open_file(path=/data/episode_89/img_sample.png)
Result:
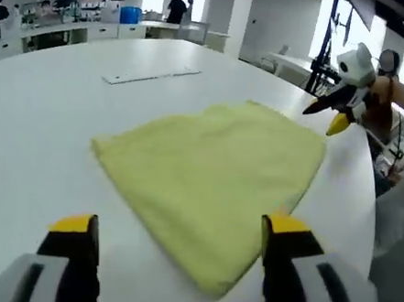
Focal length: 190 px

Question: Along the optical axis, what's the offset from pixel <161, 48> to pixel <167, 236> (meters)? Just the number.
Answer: -0.611

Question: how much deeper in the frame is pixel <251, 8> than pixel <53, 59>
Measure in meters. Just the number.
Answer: 3.756

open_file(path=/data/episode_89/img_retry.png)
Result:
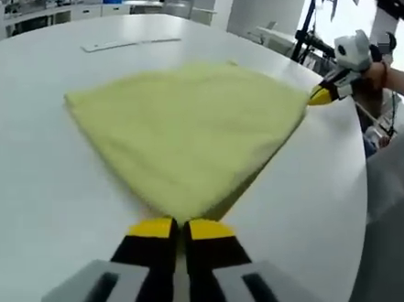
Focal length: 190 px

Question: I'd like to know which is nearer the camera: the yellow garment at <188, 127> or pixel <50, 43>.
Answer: yellow garment at <188, 127>

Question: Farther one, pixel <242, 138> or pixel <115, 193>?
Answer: pixel <242, 138>

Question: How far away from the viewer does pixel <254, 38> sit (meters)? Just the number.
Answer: 2.779

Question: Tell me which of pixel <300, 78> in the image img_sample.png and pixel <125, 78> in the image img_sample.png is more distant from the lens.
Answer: pixel <300, 78> in the image img_sample.png

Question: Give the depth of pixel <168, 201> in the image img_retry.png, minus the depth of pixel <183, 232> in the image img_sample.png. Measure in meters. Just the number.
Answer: -0.023

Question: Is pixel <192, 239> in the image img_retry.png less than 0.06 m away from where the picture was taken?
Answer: No.

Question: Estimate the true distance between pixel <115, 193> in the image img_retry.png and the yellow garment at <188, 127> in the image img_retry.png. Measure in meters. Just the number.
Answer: 0.106

